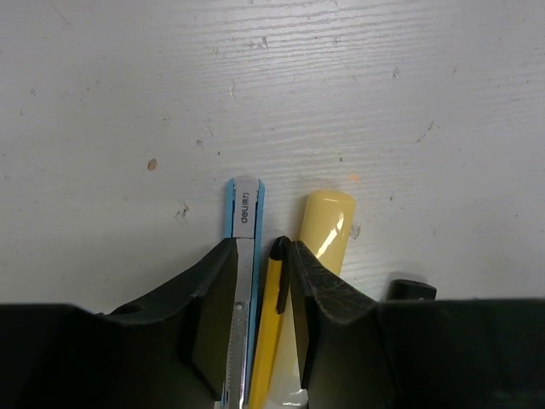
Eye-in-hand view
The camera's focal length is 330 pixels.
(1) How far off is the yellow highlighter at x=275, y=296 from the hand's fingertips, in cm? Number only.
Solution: 3.6
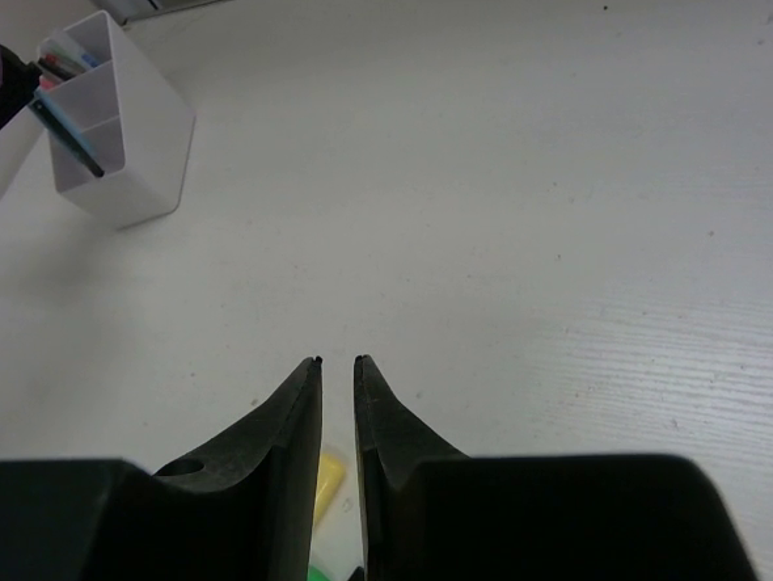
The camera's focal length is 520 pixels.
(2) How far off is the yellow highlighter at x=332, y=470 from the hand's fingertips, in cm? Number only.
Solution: 20.0
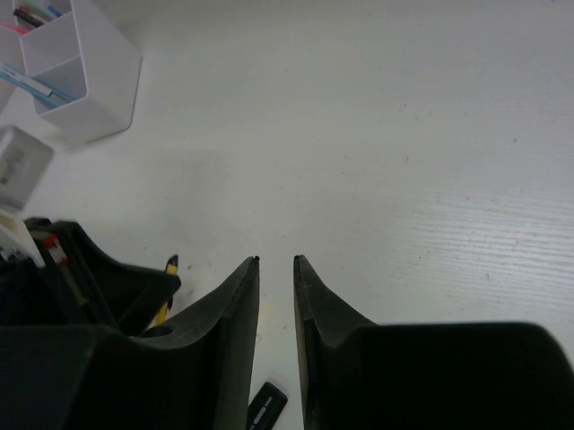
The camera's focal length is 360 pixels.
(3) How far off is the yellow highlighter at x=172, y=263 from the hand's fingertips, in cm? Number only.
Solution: 25.2
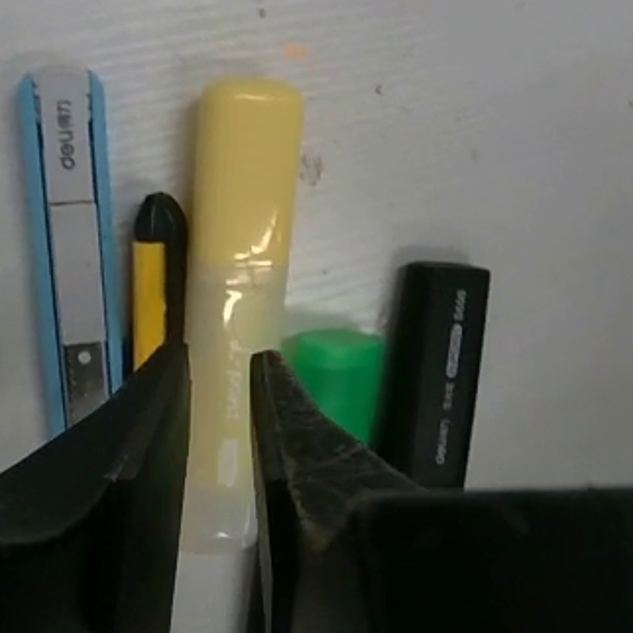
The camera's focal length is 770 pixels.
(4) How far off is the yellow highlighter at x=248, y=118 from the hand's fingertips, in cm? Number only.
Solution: 5.5
